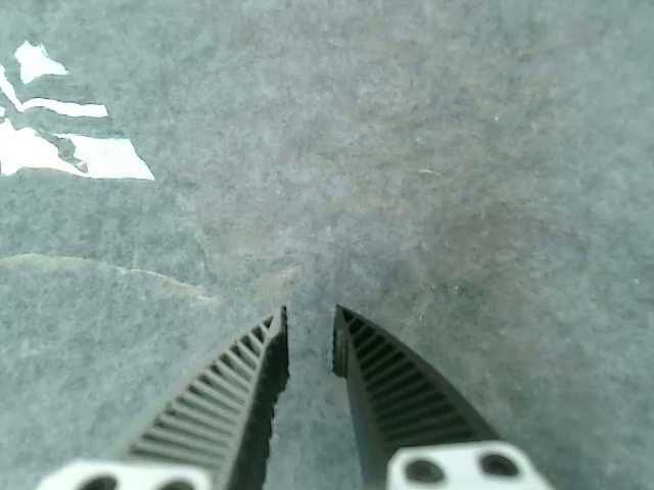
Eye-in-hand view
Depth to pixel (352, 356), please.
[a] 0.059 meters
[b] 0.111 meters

b

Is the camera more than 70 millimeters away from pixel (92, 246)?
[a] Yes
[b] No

a

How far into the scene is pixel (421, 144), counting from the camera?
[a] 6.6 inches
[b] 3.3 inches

a

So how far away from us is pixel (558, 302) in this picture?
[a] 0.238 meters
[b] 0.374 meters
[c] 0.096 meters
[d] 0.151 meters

d

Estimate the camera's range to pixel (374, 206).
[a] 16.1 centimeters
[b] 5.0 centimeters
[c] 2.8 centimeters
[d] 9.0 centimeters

a

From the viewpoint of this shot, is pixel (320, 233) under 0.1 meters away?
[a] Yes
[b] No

b

